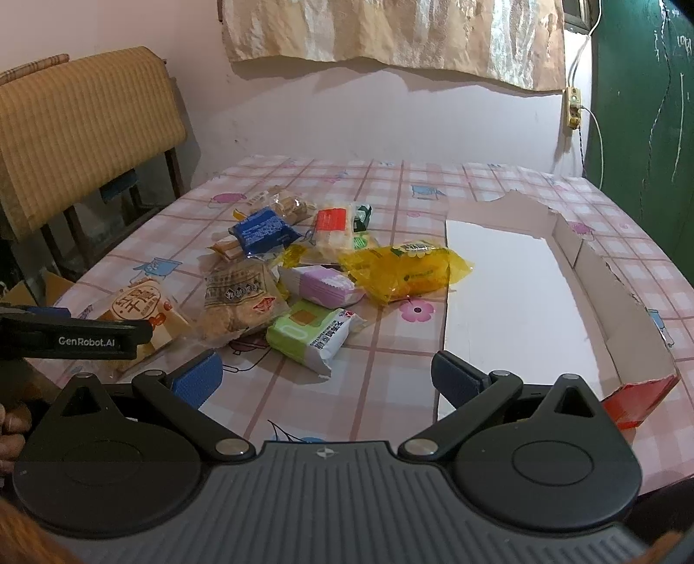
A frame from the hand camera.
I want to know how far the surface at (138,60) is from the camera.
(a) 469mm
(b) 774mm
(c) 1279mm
(b) 774mm

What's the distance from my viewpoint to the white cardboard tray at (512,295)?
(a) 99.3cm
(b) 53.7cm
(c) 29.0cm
(c) 29.0cm

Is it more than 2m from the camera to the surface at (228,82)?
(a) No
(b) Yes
(a) No

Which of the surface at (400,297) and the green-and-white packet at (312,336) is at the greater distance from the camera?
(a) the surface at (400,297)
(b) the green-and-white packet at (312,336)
(a) the surface at (400,297)

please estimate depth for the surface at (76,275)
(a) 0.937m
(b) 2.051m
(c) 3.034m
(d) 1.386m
(a) 0.937m

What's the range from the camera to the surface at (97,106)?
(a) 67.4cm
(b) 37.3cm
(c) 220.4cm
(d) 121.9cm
(a) 67.4cm

